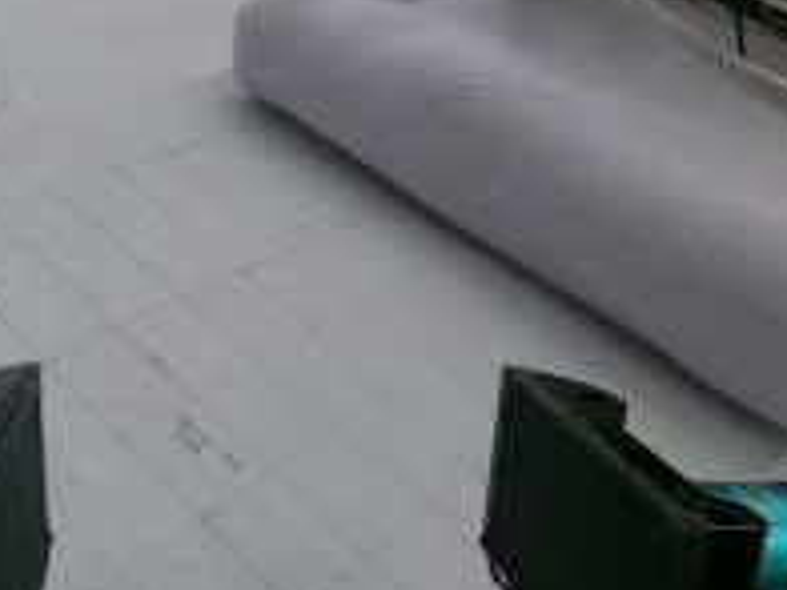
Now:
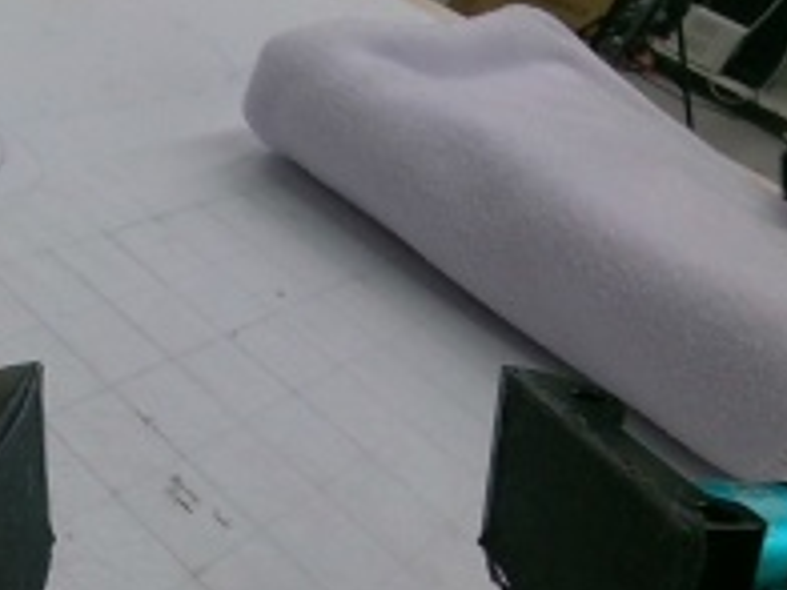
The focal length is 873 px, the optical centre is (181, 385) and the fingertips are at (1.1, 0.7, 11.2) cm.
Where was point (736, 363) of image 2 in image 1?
[764, 320]
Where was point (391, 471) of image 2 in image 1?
[413, 409]
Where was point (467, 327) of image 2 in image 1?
[489, 265]
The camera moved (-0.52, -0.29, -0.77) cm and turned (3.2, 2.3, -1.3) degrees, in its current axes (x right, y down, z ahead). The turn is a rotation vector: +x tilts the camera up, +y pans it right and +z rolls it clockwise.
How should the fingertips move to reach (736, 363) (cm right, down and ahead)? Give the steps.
Same point in image 1: (764, 320)
Lens distortion: too large to triangulate
Estimated depth ≈ 20.6 cm
Right of the camera = (x − centre x) × depth ÷ focal length = (736 − 181) × 20.6 ÷ 873 = 13.1 cm
Down from the camera = (y − centre y) × depth ÷ focal length = (363 − 385) × 20.6 ÷ 873 = -0.5 cm
From the fingertips = (right, down, depth) − fingertips = (13.1, -0.5, 20.6) − (1.1, 0.7, 11.2) = (12.0, -1.2, 9.4) cm
If I closed now, would that point be between the fingertips? no
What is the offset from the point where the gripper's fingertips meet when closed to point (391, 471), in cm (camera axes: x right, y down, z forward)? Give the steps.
Same point in image 1: (413, 409)
Lens distortion: small
With the camera's turn undone = (413, 409) rotated by (-3.2, -2.3, 1.3) degrees = (375, 462)
Disparity in x = 375 − 391 = -16 px
Pixels from centre = 375 − 181 = 194 px
Depth = (focal length × move right − pixels from centre × move ahead) ÷ disparity = (873 × (-0.52) − 194 × (-0.77)) ÷ (-16) = (-453.96 − (-149.38)) ÷ (-16) = -304.58 ÷ (-16) = 19.0 cm
Right of the camera = (x − centre x) × depth ÷ focal length = (391 − 181) × 19.0 ÷ 873 = 4.6 cm
Down from the camera = (y − centre y) × depth ÷ focal length = (471 − 385) × 19.0 ÷ 873 = 1.9 cm
From the fingertips = (right, down, depth) − fingertips = (4.6, 1.9, 19.0) − (1.1, 0.7, 11.2) = (3.5, 1.2, 7.8) cm
If I closed now, would that point be between the fingertips? no
